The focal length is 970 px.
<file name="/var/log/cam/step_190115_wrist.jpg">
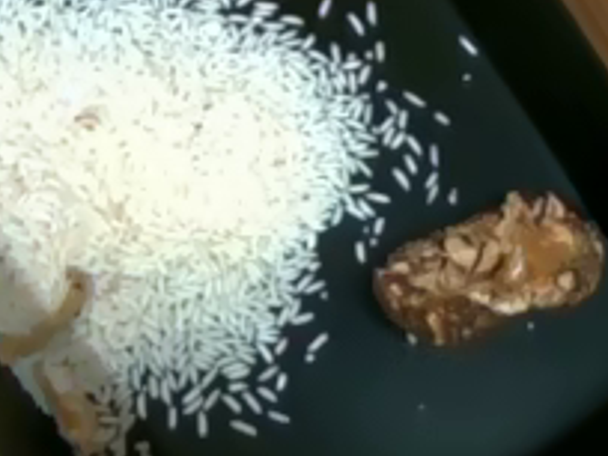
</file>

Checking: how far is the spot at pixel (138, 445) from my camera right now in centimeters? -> 27.0cm.
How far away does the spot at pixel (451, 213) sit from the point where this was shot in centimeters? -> 29.2cm.
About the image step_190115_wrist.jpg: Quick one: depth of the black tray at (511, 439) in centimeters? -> 27.4cm.
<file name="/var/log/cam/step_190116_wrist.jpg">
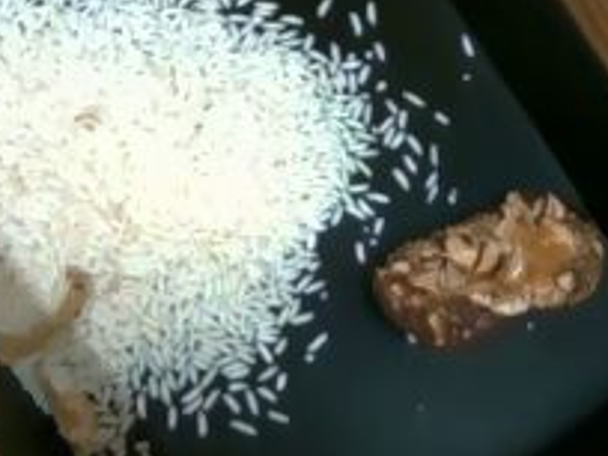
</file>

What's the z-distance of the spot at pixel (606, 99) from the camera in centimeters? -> 27.0cm.
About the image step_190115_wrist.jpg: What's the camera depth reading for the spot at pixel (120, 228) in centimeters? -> 28.4cm.
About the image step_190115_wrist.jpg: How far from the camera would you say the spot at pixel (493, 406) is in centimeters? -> 27.6cm.
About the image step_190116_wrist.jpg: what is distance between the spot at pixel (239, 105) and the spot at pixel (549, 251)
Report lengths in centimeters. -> 10.0cm.
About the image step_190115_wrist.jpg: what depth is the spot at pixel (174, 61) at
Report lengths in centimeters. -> 30.0cm.
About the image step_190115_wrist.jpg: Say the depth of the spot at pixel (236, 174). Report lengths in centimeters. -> 29.1cm.
